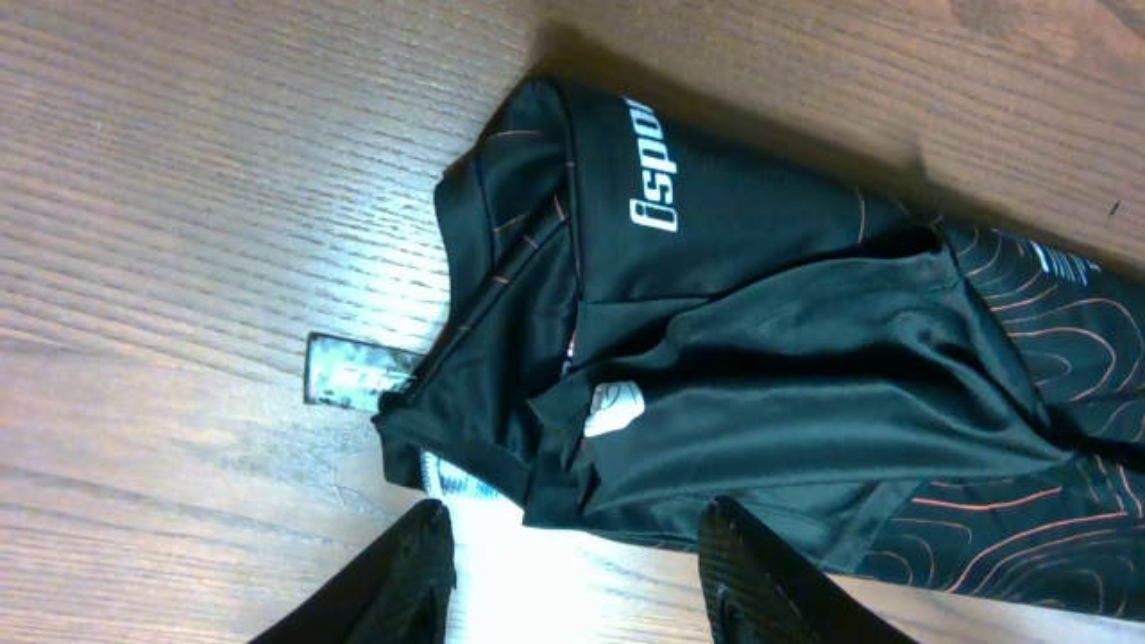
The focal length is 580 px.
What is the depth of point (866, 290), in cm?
19.4
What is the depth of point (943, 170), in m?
0.199
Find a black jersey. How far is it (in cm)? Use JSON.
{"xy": [856, 364], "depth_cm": 20.7}
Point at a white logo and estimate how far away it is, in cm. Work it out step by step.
Location: (618, 399)
Edges: (591, 412), (642, 397)
Apparent size = sqrt((642 - 591)^2 + (412 - 397)^2) = 53 px
Actual size: about 1.8 cm
Depth = focal length * actual size / apparent size = 580 * 1.8 / 53 = 19.7 cm
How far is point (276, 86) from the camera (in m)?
0.173
